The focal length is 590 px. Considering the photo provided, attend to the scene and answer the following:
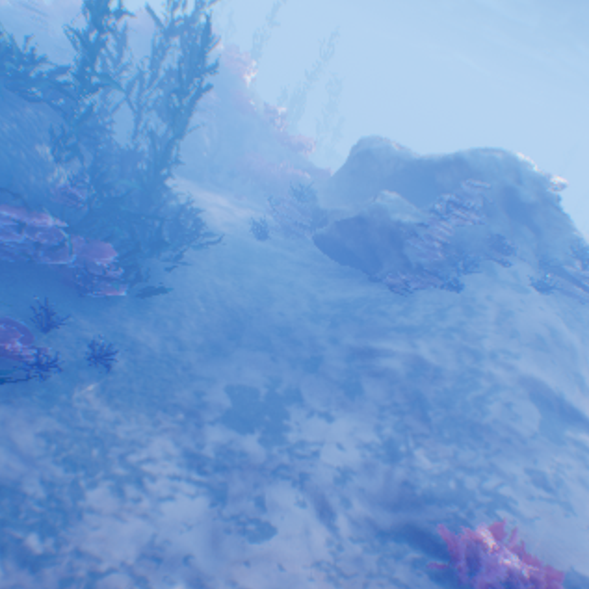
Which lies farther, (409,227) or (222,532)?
(409,227)

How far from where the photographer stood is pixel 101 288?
10560 mm

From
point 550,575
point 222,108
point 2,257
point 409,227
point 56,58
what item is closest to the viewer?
point 550,575

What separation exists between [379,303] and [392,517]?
4965mm

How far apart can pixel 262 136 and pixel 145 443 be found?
16.4 meters

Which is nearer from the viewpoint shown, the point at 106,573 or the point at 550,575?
the point at 106,573

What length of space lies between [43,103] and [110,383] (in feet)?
21.9

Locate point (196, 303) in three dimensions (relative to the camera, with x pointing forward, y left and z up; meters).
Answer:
(11.53, 1.90, -0.20)

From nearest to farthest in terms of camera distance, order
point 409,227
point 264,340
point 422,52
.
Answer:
point 264,340
point 409,227
point 422,52

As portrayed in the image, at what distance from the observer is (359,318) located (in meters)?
12.1

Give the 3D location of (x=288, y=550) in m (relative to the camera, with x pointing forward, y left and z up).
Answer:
(7.84, 0.07, -3.44)

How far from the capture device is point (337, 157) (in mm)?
45918

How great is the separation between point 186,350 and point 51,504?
3689 mm

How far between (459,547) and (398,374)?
146 inches

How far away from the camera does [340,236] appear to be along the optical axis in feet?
47.6

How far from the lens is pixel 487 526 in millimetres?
8238

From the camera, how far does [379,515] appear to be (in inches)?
337

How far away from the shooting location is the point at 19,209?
10112 millimetres

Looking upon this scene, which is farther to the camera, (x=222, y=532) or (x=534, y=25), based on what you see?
(x=534, y=25)

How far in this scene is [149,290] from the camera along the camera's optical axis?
1113cm

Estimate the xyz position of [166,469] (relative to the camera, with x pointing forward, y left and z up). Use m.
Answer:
(8.36, 1.81, -2.49)

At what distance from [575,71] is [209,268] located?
42331 millimetres

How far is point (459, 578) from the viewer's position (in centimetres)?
758
